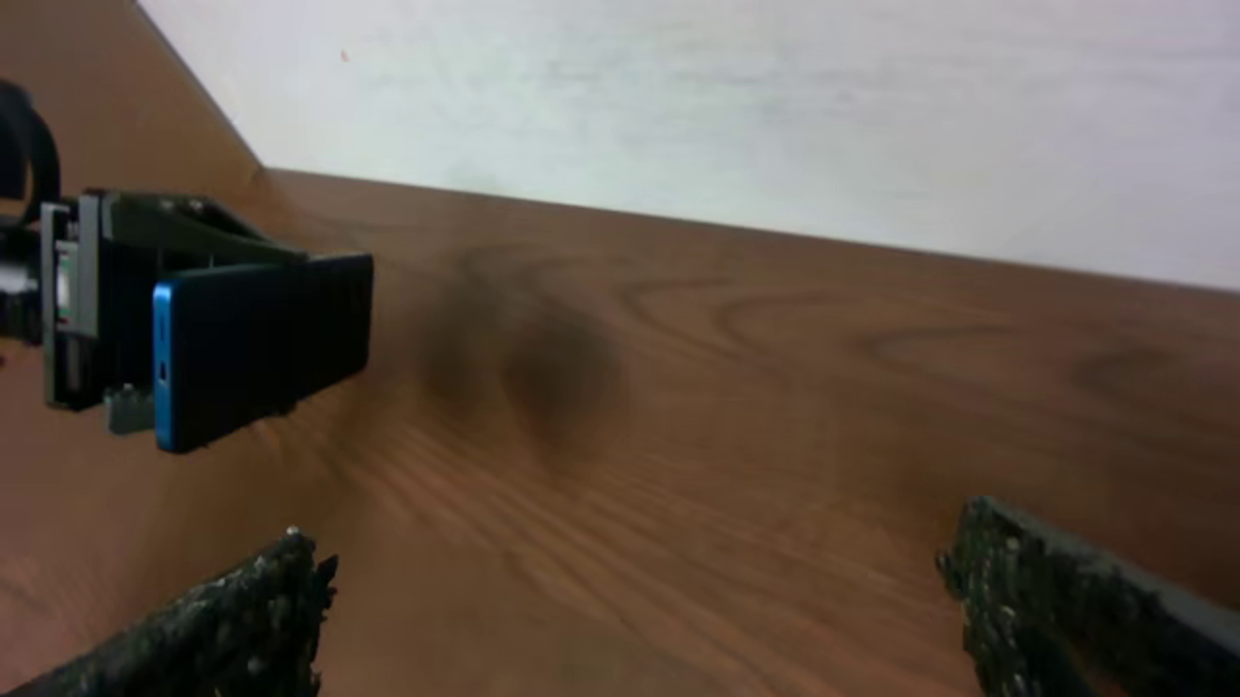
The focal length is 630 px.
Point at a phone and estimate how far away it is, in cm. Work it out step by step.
Location: (260, 332)
Opposite edges: (257, 265), (270, 416)
Size in pixels = sqrt((270 - 257)**2 + (416 - 265)**2) = 152 px
Actual size ~ 7.4 cm
Distance = focal length * actual size / size in pixels = 630 * 7.4 / 152 = 30.7 cm
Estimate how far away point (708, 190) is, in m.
0.554
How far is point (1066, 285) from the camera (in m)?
0.435
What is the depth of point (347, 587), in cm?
42.7
